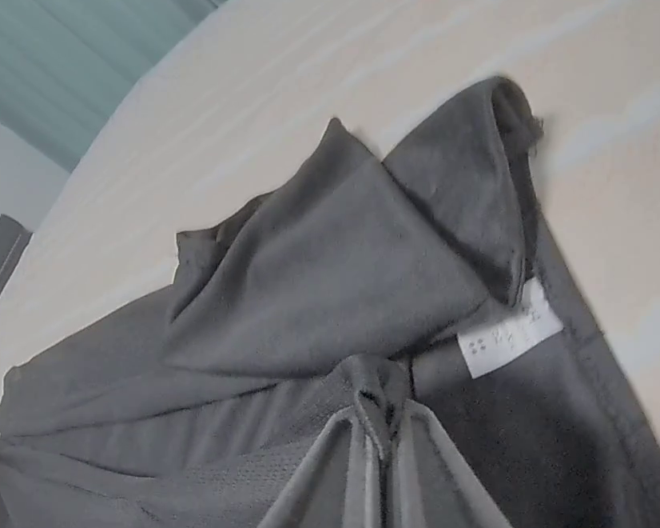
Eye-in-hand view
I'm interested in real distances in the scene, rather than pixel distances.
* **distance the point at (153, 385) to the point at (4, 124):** 286 centimeters
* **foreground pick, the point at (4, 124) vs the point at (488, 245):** the point at (488, 245)
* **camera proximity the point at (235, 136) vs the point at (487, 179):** the point at (487, 179)
